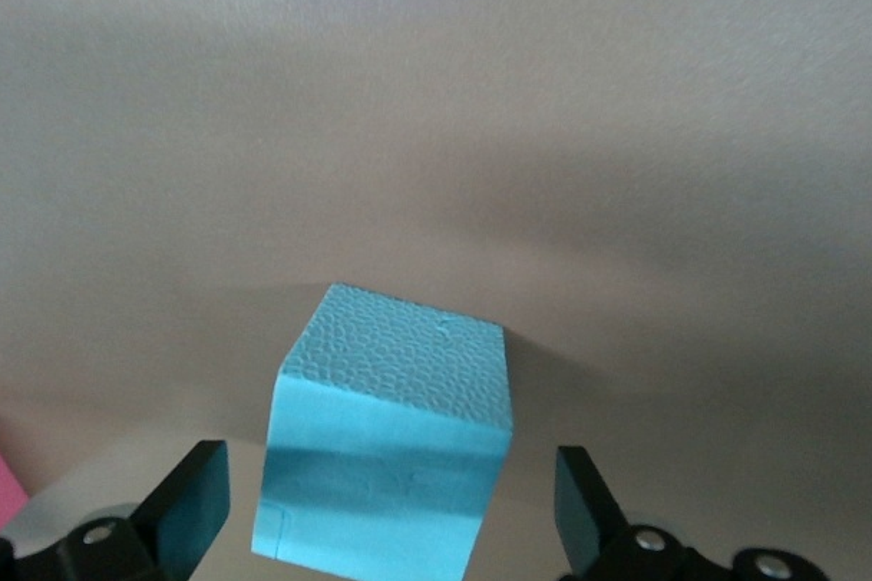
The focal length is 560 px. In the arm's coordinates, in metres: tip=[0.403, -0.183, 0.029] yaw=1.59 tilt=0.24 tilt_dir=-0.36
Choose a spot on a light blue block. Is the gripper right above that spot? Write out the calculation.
Light blue block: at (386, 445)
Going straight down, the gripper lands at: (392, 473)
Offset right in the image: about 0.002 m
Offset up in the image: about 0.026 m
Image right, in the arm's axes = (cos(yaw), sin(yaw)) = (cos(1.59), sin(1.59)) = (-0.019, 1.000)
Image up, in the arm's axes = (-sin(yaw), cos(yaw)) = (-1.000, -0.019)
Move = offset right * image right + offset up * image up = 0.002 * (-0.019, 1.000) + 0.026 * (-1.000, -0.019) = (-0.026, 0.002) m
New position = tip + move = (0.403, -0.183) + (-0.026, 0.002) = (0.377, -0.181) m
Length of the move = sqrt((-0.026)^2 + 0.002^2) = 0.026 m
Lined up (within 0.02 m)? 0.026 >= 0.02, so no
